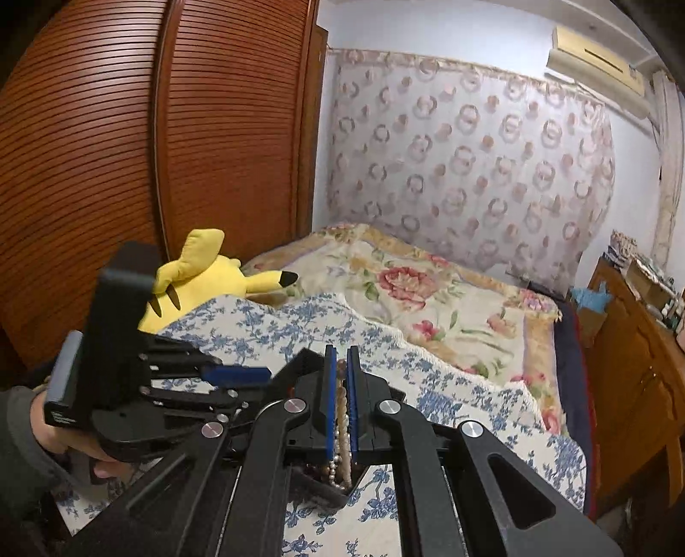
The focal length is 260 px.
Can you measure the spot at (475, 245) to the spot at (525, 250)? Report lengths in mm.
Estimated: 410 millimetres.
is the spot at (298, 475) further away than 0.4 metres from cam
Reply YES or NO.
NO.
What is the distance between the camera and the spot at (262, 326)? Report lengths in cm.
Roughly 40.4 centimetres from the viewpoint.
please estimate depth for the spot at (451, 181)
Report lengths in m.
Close to 1.702 metres.
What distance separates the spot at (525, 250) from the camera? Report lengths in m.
That's 1.609 metres.
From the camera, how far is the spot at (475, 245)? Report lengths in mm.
Roughly 1821 millimetres from the viewpoint.
